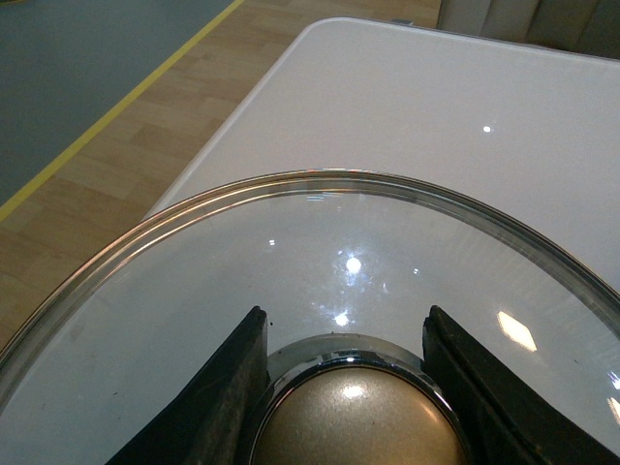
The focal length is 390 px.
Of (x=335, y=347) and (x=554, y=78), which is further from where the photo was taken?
(x=554, y=78)

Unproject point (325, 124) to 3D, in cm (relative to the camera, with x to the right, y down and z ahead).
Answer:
(1.6, -10.6, 36.1)

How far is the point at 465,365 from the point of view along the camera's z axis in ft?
0.249

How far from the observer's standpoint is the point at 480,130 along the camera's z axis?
1.159 feet

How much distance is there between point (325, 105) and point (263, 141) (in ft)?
0.256

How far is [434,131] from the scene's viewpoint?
353 millimetres

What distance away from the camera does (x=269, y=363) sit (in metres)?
0.090

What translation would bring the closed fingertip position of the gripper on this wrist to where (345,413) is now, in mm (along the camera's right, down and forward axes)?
(-2, 13, -27)

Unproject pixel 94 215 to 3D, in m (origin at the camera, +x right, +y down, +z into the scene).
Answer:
(-0.740, -0.078, 1.324)

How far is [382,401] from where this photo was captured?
76mm

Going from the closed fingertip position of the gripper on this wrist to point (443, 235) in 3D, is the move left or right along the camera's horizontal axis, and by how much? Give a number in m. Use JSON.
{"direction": "right", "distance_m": 0.054}

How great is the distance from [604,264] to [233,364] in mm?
292

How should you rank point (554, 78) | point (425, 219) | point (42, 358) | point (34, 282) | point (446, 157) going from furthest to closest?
point (34, 282) → point (554, 78) → point (446, 157) → point (425, 219) → point (42, 358)

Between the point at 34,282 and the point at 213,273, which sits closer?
the point at 213,273

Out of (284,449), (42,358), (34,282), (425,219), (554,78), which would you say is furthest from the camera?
(34,282)

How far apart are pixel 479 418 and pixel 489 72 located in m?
0.426

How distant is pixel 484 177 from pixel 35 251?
54.54 inches

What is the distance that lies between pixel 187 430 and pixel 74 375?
0.116 metres

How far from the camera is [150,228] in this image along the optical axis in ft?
0.544

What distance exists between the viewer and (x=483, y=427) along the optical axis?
0.070 m

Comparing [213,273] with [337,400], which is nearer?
[337,400]

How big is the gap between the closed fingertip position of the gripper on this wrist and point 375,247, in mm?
96

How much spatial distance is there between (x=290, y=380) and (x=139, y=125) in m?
1.757

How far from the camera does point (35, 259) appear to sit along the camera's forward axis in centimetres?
122.2

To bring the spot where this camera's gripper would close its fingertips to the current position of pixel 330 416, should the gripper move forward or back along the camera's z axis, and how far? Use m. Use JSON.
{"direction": "back", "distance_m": 0.027}

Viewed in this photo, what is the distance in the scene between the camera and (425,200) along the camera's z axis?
0.180 m

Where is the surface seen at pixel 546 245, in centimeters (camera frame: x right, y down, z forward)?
(9.9, 0.3, 16.0)
